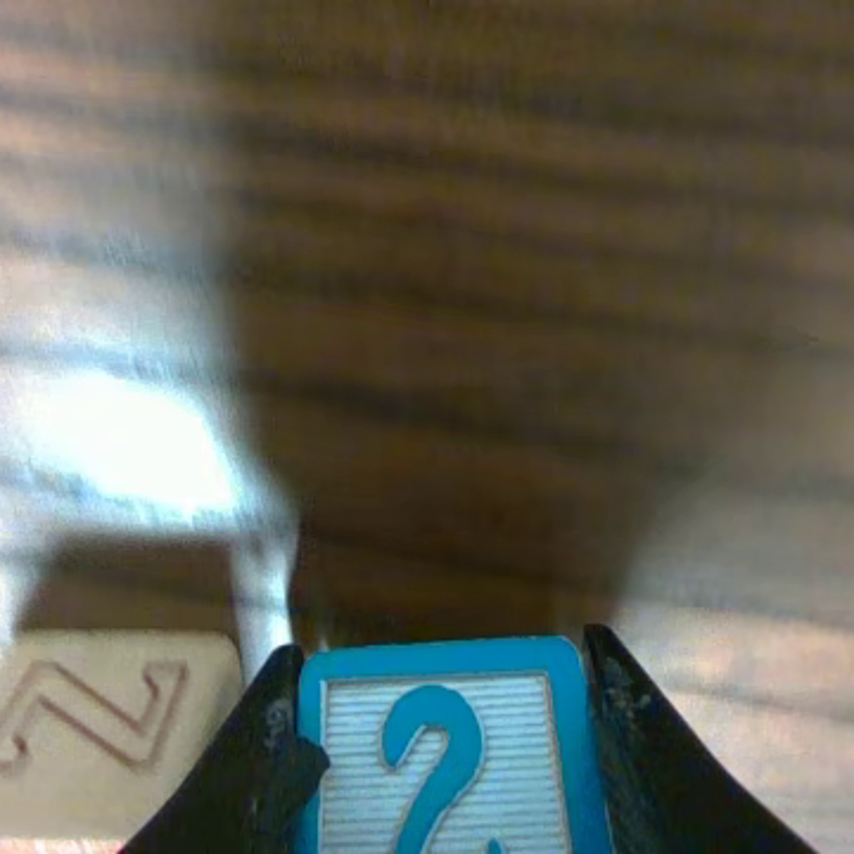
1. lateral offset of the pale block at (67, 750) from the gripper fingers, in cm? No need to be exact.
left 4
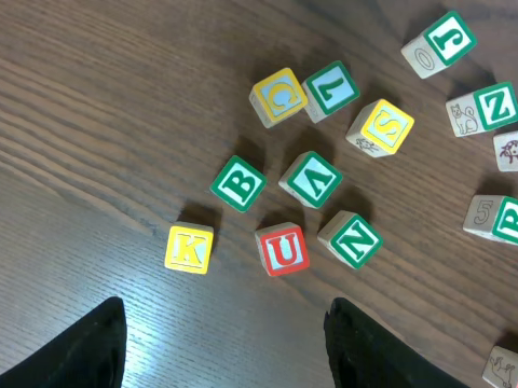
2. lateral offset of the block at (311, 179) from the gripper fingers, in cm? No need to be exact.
right 6
